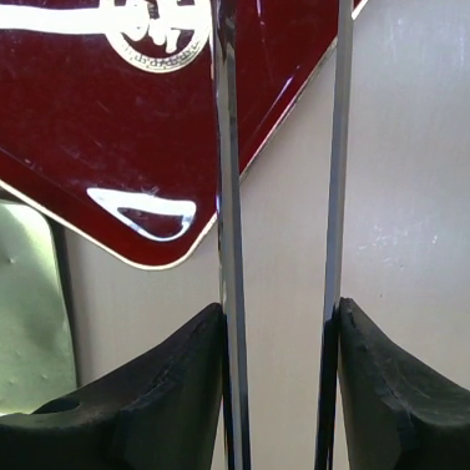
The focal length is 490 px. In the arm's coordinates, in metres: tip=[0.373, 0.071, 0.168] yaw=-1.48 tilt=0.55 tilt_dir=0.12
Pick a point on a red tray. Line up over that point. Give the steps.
Red tray: pixel (60, 62)
Going straight down, the gripper lands at: (294, 203)
Gap right in the image ≈ -0.120 m
Gap up in the image ≈ 0.077 m
Image right, in the arm's axes = (cos(yaw), sin(yaw)) = (cos(-1.48), sin(-1.48)) = (0.091, -0.996)
Image up, in the arm's axes = (-sin(yaw), cos(yaw)) = (0.996, 0.091)
Move = gap right × image right + gap up × image up = -0.120 × (0.091, -0.996) + 0.077 × (0.996, 0.091) = (0.066, 0.127) m
New position = tip + move = (0.373, 0.071) + (0.066, 0.127) = (0.439, 0.198) m
Distance to move = √(0.066² + 0.127²) = 0.143 m
Already lined up (within 0.02 m)? 0.143 ≥ 0.02, so no
